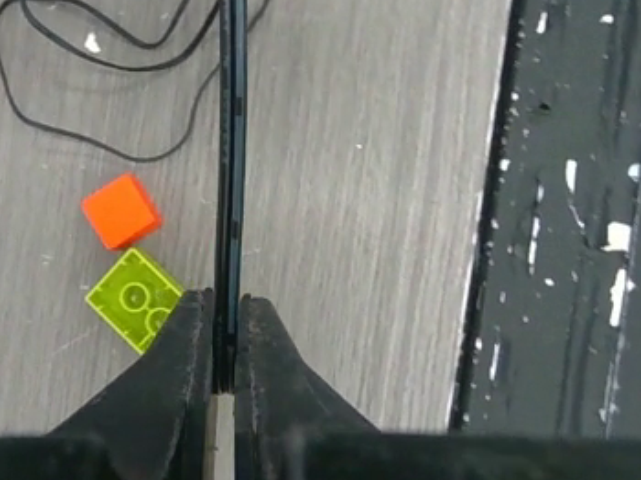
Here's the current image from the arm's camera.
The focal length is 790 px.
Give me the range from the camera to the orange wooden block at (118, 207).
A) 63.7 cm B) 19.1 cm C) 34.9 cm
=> C
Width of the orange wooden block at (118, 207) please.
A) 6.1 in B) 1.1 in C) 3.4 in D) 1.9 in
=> B
